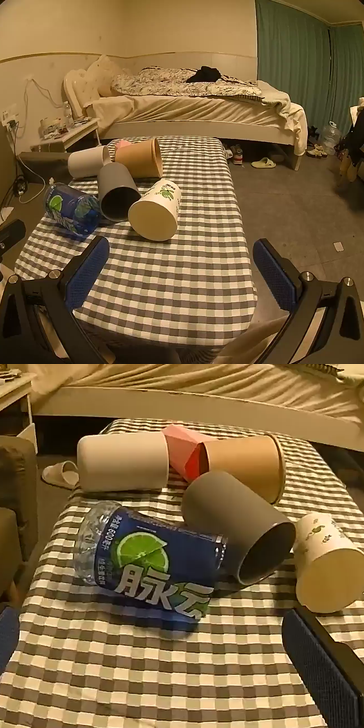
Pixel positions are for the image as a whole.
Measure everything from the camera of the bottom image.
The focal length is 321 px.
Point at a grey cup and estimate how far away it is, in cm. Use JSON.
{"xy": [237, 527], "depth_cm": 25.6}
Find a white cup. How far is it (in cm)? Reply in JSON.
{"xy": [123, 462], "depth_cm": 35.4}
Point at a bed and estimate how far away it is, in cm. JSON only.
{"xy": [188, 368], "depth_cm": 122.4}
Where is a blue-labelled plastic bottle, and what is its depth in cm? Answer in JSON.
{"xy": [151, 564], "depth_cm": 22.0}
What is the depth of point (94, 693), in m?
0.19
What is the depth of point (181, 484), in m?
0.41
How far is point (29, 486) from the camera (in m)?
0.73
